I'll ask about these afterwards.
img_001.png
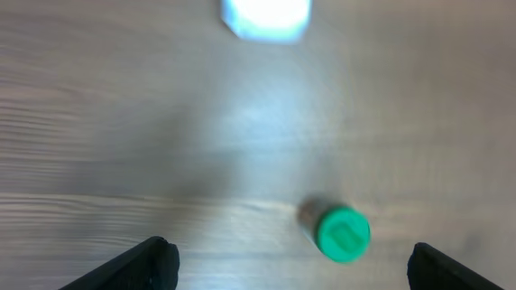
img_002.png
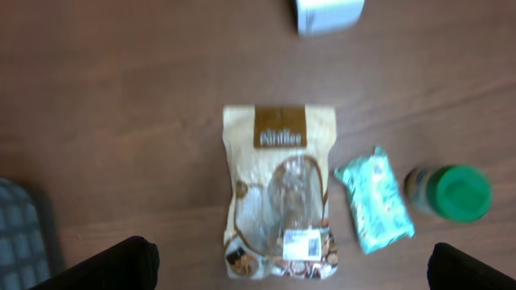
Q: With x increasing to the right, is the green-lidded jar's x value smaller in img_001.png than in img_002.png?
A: yes
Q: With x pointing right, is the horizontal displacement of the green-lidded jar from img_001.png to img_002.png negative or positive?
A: positive
